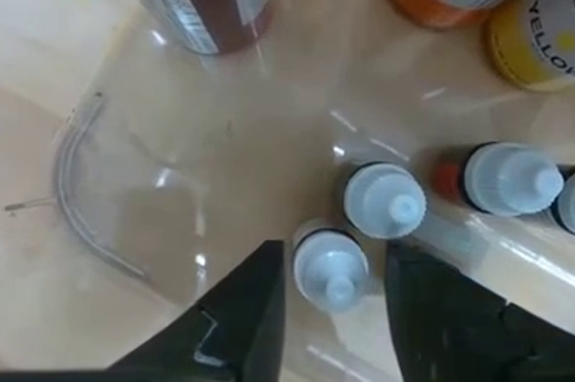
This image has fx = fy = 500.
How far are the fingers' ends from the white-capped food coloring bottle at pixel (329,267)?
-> 5 millimeters
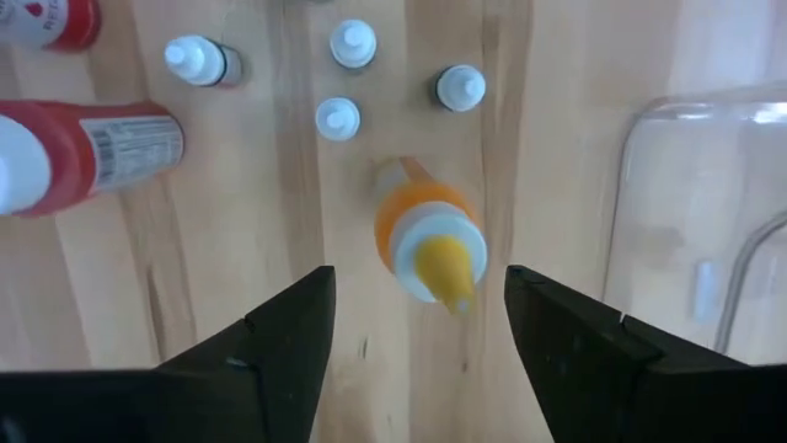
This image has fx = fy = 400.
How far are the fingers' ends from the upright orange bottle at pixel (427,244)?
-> 13 millimeters
